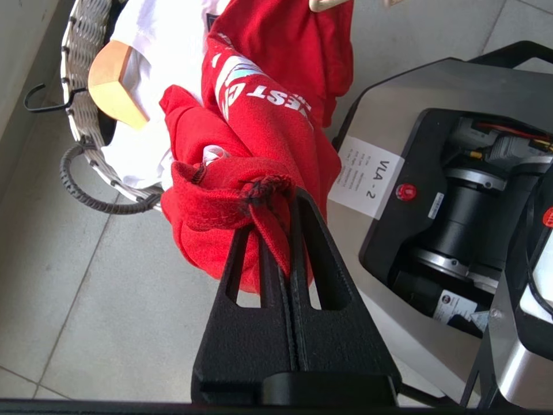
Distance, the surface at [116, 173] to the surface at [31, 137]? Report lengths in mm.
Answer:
It comes to 426 mm.
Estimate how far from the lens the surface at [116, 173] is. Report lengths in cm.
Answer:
Looks like 48.6 cm.
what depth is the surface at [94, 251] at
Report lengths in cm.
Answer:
It's about 78.1 cm away.
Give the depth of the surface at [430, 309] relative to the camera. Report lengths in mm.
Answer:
602 mm or so.
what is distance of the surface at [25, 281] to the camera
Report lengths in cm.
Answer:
Its depth is about 76.4 cm.
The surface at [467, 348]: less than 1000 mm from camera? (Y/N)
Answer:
Y
